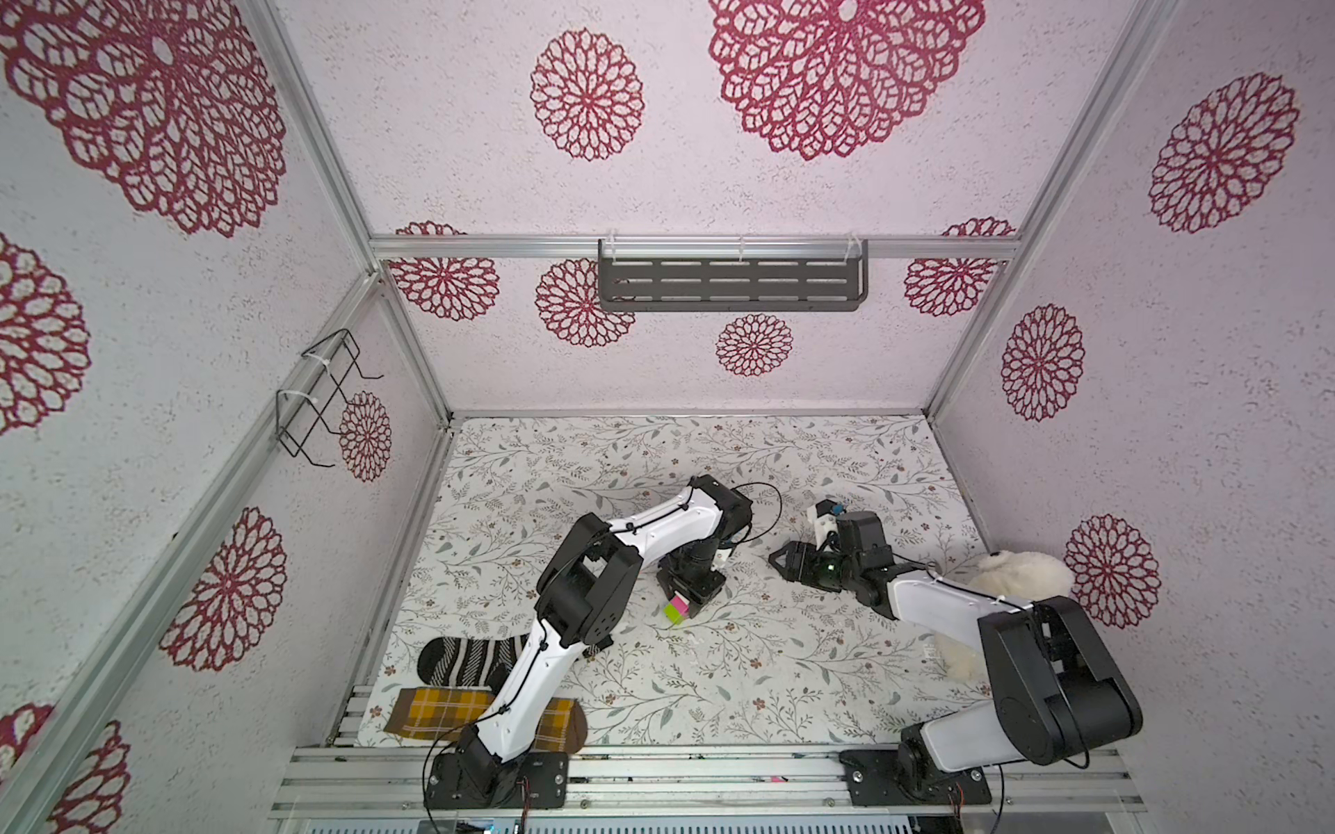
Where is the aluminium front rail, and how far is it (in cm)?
(377, 784), 76.7 cm
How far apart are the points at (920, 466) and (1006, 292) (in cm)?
38.0
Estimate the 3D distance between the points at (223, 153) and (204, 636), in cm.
60.4
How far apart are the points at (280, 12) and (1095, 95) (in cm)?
117.1
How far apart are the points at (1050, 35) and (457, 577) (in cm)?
126.5
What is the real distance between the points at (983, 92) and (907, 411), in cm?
66.2
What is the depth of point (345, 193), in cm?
85.9
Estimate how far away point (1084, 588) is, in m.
0.846
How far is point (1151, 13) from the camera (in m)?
0.693
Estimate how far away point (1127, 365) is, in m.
0.762
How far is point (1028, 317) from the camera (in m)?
0.973
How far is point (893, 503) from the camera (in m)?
1.083
